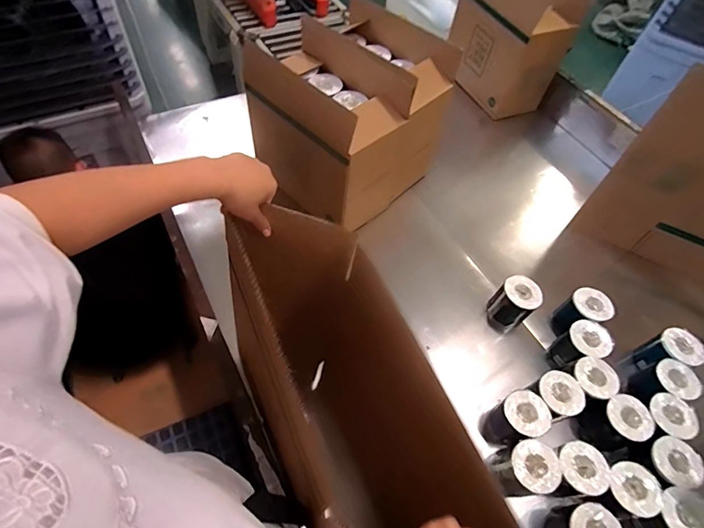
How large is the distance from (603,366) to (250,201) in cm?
84.0

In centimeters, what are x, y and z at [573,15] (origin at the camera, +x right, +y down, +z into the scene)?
(68.3, -76.9, 127.4)

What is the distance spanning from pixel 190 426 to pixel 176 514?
4.146ft

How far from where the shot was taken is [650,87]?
214.5 cm

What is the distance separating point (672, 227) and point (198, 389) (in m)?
1.576

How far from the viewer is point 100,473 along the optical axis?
9.12 inches

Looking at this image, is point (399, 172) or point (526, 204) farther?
point (526, 204)

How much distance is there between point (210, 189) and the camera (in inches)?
17.86

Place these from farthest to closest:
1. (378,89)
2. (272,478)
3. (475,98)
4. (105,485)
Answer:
1. (475,98)
2. (378,89)
3. (272,478)
4. (105,485)

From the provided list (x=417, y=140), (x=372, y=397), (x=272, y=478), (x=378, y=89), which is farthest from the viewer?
(x=417, y=140)

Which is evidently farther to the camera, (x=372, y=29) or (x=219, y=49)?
(x=219, y=49)

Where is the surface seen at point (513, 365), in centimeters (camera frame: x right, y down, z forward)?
(40.6, 25.7, 103.6)

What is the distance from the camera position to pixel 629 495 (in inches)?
30.57

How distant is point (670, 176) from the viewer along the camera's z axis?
3.459 ft

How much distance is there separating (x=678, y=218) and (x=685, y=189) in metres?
0.091

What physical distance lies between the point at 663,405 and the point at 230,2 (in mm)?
2505

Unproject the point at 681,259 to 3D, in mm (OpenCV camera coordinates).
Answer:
(925, -13, 1168)

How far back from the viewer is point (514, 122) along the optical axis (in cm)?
156.6

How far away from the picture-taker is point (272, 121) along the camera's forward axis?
1094mm

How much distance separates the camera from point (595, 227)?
48.70 inches

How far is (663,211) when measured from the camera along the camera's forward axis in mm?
1115

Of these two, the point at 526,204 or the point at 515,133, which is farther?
the point at 515,133

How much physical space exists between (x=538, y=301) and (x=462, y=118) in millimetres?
860
